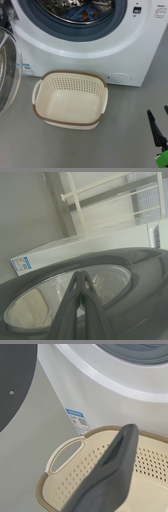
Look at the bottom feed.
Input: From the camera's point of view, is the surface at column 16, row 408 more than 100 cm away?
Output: Nope
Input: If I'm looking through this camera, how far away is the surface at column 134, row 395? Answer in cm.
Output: About 51.5 cm
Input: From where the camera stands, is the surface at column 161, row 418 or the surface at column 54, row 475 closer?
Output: The surface at column 161, row 418
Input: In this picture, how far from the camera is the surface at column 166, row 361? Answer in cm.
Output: About 42.5 cm
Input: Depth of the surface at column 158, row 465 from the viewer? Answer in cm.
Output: About 55.7 cm
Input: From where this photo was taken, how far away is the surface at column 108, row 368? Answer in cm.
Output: About 53.3 cm
